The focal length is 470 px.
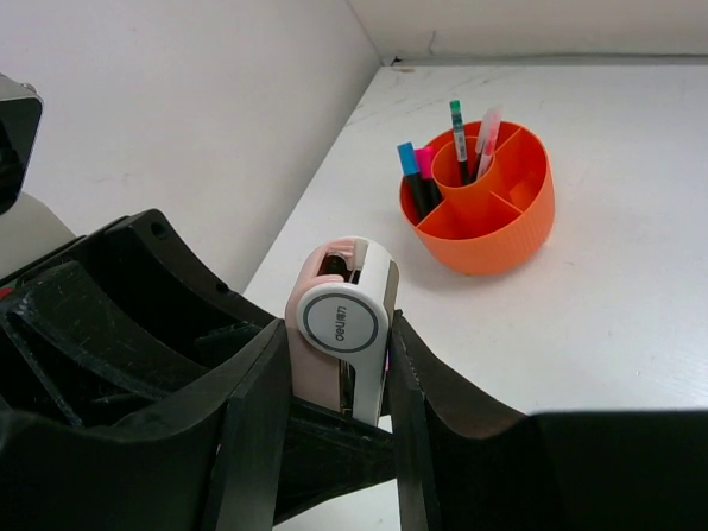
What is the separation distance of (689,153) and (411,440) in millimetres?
527

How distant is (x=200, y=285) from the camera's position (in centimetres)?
17.1

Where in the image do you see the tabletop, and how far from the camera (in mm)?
(639,313), 422 mm

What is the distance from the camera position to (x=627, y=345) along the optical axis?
1.360 feet

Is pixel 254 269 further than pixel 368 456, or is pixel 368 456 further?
pixel 254 269

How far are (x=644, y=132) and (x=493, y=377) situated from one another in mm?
313

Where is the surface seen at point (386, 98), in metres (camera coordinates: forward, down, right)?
(0.727, -0.260, 0.051)

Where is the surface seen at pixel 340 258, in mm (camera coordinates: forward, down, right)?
(140, -2, -4)

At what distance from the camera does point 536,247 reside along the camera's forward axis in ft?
1.542

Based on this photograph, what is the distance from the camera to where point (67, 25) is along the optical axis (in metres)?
0.472

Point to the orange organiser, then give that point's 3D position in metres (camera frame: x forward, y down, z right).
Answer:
(497, 246), at (0.440, -0.018, 0.134)

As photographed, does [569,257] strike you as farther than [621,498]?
Yes

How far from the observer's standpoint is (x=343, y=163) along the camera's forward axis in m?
0.703

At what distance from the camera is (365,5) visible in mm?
724

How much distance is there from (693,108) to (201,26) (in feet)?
1.865

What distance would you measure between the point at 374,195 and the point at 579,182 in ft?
0.837

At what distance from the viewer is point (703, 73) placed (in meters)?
0.503

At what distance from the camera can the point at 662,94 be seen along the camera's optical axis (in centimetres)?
51.4

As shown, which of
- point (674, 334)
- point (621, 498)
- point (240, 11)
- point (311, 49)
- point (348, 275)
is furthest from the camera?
point (311, 49)
